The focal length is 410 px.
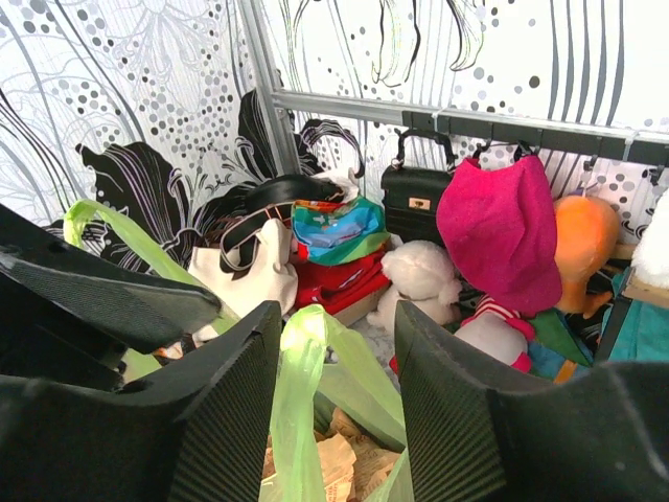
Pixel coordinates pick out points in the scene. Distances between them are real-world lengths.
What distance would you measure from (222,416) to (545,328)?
722 mm

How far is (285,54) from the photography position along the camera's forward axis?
0.84m

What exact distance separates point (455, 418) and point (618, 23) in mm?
576

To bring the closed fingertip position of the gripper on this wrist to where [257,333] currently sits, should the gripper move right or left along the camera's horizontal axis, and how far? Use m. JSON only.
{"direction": "left", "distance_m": 0.021}

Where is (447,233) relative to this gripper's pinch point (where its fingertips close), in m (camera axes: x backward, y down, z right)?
(-0.436, -0.052, 0.161)

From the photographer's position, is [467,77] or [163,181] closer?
[467,77]

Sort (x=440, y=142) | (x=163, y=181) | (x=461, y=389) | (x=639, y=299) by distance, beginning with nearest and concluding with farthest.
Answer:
(x=461, y=389), (x=639, y=299), (x=440, y=142), (x=163, y=181)

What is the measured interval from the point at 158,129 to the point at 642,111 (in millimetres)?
785

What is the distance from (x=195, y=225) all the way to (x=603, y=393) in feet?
3.16

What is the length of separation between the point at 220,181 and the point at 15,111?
394 mm

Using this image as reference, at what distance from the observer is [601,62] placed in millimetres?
490

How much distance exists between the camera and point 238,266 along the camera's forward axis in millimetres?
879

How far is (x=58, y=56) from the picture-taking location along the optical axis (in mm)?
634

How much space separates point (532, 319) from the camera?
0.70m

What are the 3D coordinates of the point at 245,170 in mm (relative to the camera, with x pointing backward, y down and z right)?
(-979, -207, -219)

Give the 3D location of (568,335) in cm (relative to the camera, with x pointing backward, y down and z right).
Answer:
(-66.2, 12.9, 38.1)

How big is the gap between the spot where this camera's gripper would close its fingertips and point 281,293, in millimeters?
635

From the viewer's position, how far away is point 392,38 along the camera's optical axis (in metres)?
0.66

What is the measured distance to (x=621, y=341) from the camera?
1.328 feet

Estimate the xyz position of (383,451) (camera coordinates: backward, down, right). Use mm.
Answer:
(-423, 203, 49)

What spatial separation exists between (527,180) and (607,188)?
0.14 metres

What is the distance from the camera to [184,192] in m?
0.88

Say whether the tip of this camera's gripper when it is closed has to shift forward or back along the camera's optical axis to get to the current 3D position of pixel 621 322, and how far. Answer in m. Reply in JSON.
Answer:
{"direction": "forward", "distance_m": 0.243}

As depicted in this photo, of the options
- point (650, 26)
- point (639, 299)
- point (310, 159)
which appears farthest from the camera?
point (310, 159)

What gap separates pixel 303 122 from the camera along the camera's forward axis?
3.052ft

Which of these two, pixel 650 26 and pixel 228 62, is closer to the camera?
pixel 650 26

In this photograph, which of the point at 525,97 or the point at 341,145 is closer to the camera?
the point at 525,97
